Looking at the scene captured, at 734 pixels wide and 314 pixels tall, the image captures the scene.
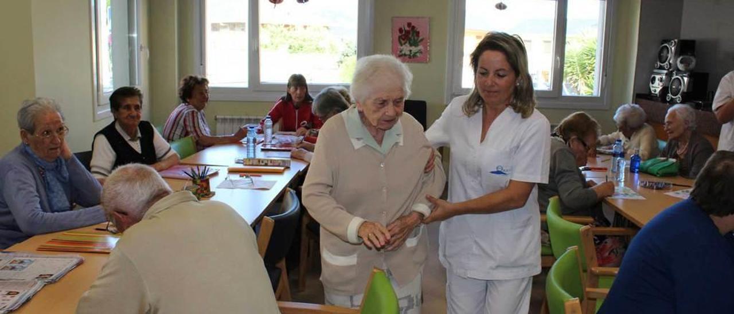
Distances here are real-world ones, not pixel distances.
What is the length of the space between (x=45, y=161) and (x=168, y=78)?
4.43m

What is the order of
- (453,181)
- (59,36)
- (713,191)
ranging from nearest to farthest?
(713,191) → (453,181) → (59,36)

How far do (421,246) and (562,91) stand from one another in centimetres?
589

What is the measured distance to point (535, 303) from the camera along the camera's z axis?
3842mm

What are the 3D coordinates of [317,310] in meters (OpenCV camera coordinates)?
(-0.15, 0.48, 1.98)

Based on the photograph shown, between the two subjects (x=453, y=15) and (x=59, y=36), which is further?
(x=453, y=15)

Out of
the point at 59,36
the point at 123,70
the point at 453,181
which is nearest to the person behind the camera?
the point at 453,181

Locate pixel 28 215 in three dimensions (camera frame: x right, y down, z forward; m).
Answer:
(-1.30, 0.22, 2.43)

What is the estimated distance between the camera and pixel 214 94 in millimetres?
7273

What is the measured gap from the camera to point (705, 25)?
6812 mm

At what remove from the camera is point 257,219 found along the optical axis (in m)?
2.83

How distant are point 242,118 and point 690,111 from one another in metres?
4.66

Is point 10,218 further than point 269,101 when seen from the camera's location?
No

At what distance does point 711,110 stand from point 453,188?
4.56 meters

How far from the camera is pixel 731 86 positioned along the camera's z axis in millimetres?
4172

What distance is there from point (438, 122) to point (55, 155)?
1.62m

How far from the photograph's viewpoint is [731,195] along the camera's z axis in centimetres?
179

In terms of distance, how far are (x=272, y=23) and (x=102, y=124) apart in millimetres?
2479

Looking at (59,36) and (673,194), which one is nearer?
(673,194)

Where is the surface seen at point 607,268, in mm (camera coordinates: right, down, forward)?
(977, 453, 2570)

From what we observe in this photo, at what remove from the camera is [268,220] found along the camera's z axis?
2.34m

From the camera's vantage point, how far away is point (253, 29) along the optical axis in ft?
23.5

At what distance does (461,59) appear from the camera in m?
7.31
